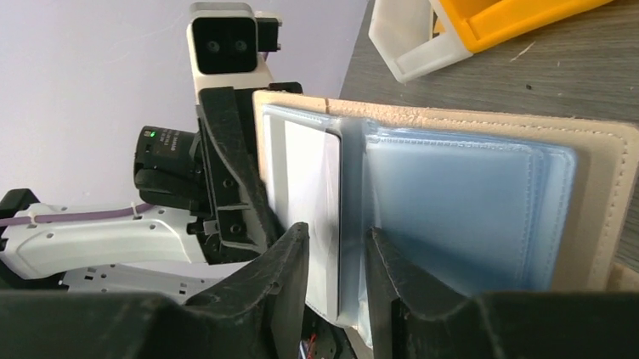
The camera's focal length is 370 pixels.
Q1. Where along the depth axis is the beige cover at (607,142), counting from the camera?
A1. Somewhere near 3.1 inches.

Q2. Relative to the gripper, how far over to the left or right is the card holder at (465,193)?
A2. 1.4 inches to the right or so.

Q3. how much left or right till im lined up with the beige cover at (607,142)
A3. Roughly 2.3 inches to the right.

Q4. What's the camera's distance to the card holder at (465,193)?
A4. The camera is 4.0 inches from the card holder at (465,193).

